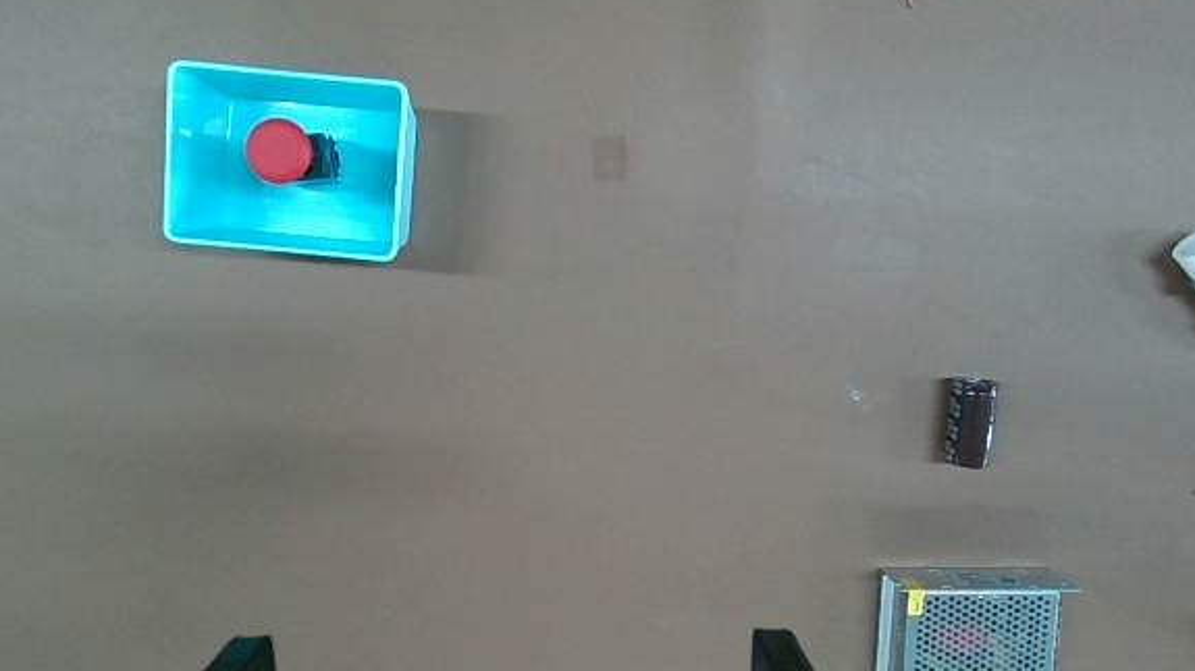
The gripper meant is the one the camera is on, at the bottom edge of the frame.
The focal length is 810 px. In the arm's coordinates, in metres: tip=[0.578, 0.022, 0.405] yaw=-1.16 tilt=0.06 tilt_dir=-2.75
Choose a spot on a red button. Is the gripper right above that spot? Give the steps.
Red button: at (279, 150)
Going straight down, the gripper lands at: (556, 351)
Gap right in the picture ≈ -0.158 m
Gap up in the picture ≈ 0.135 m
Picture right, in the arm's axes = (cos(yaw), sin(yaw)) = (cos(-1.16), sin(-1.16)) = (0.399, -0.917)
Picture up, in the arm's axes = (-sin(yaw), cos(yaw)) = (0.917, 0.399)
Move = gap right × picture right + gap up × picture up = -0.158 × (0.399, -0.917) + 0.135 × (0.917, 0.399) = (0.061, 0.199) m
New position = tip + move = (0.578, 0.022) + (0.061, 0.199) = (0.639, 0.221) m
Distance to move = √(0.061² + 0.199²) = 0.208 m
Lined up (within 0.02 m)? 0.208 ≥ 0.02, so no
